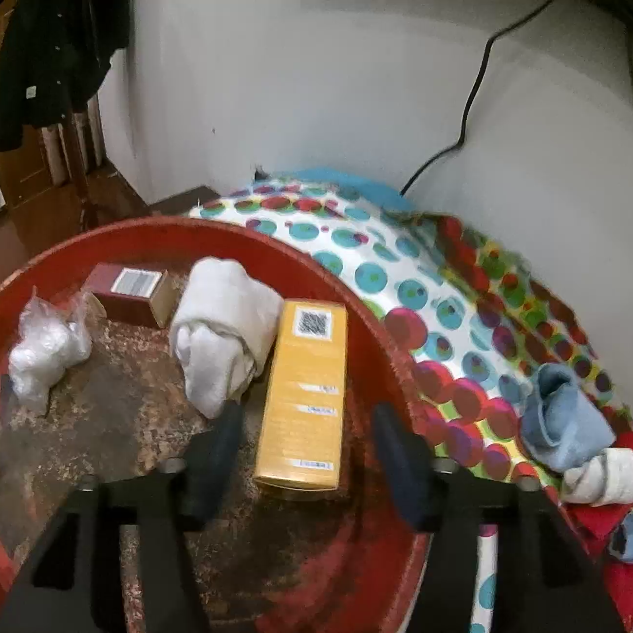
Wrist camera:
the long yellow box aperture needed (cm): 3.0
